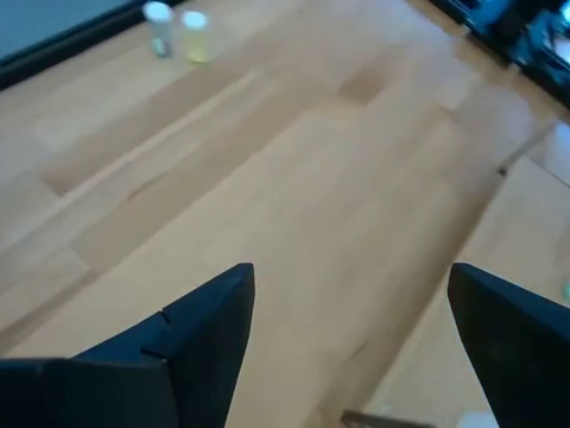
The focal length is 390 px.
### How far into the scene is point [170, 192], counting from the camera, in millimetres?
433 mm

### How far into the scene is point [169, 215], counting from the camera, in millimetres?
422 mm

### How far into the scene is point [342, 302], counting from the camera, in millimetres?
413 mm

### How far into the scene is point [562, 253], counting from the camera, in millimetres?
434 mm

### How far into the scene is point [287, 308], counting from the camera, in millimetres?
401 mm

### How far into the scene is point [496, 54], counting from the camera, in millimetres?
633 mm

